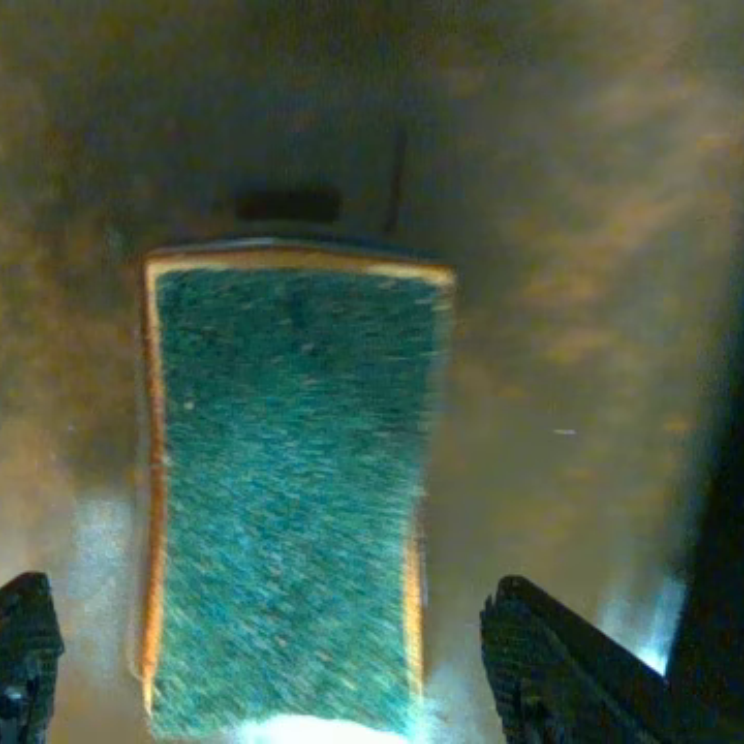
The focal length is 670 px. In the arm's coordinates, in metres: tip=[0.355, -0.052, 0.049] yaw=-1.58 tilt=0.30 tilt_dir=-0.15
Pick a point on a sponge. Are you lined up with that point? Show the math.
Sponge: pixel (296, 329)
Spot straight below the gripper: (261, 543)
Gap right in the picture ≈ 0.005 m
Gap up in the picture ≈ 0.038 m
Picture right, in the arm's axes = (cos(yaw), sin(yaw)) = (cos(-1.58), sin(-1.58)) = (-0.009, -1.000)
Picture up, in the arm's axes = (-sin(yaw), cos(yaw)) = (1.000, -0.009)
Move = gap right · picture right + gap up · picture up = 0.005 · (-0.009, -1.000) + 0.038 · (1.000, -0.009) = (0.038, -0.005) m
Target = tip + move = (0.355, -0.052) + (0.038, -0.005) = (0.393, -0.057) m
Length of the move = √(0.038² + (-0.005)²) = 0.038 m
Lined up (within 0.02 m)? 0.038 ≥ 0.02, so no
